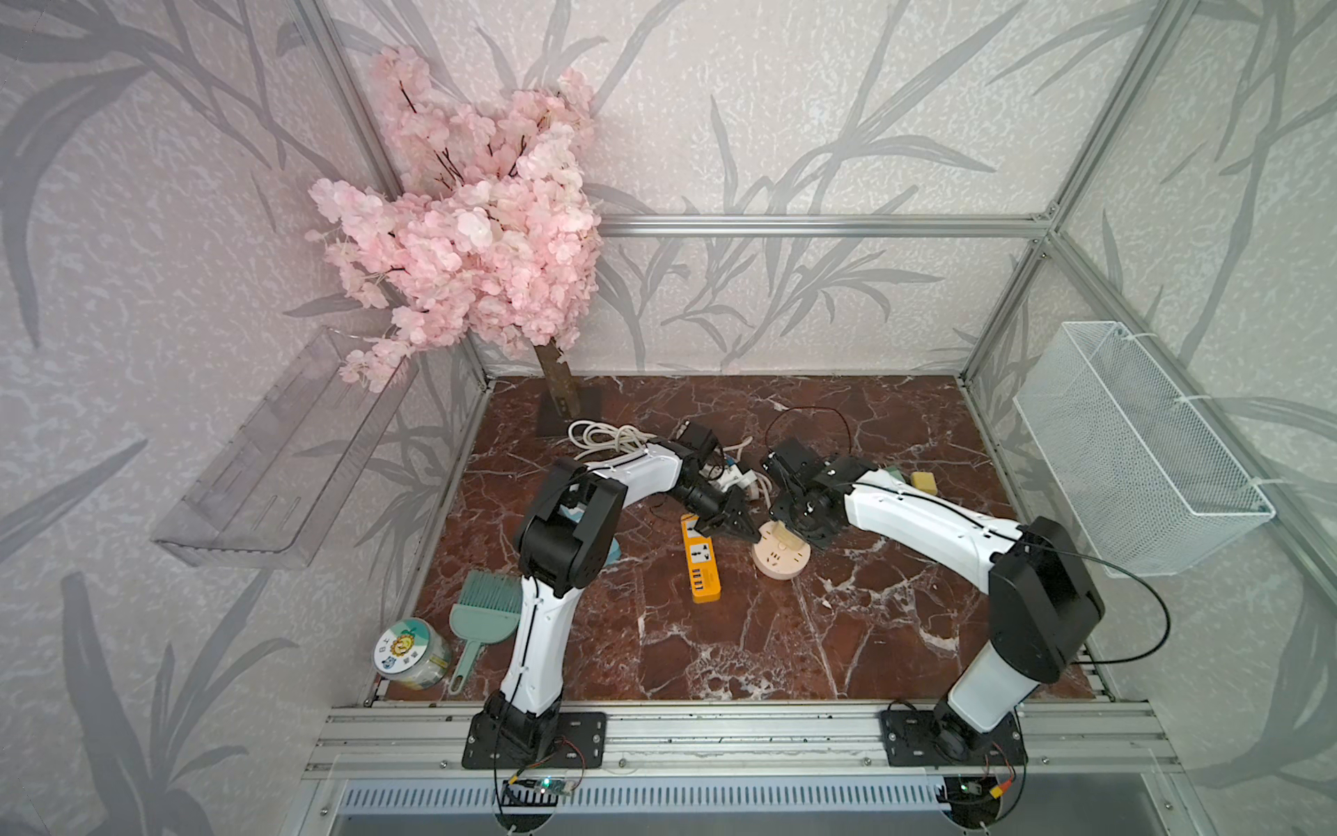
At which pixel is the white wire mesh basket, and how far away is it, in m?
(1150, 480), 0.631 m
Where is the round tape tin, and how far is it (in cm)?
(413, 653), 75.3 cm
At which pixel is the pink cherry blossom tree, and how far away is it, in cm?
(489, 235), 59.2 cm
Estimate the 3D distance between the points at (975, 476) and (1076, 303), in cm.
36.9
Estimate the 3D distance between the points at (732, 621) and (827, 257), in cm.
72.2
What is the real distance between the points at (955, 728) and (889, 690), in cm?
15.2
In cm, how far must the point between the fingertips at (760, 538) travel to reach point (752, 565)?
6.6
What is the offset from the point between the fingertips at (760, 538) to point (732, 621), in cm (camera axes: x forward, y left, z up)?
-2.4, 5.0, -13.5
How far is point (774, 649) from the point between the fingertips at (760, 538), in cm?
17.7
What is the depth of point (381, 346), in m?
0.748
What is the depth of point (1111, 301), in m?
0.824
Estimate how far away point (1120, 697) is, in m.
0.833
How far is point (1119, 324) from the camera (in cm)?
79.0
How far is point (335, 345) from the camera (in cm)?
78.1
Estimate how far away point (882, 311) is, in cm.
114.4
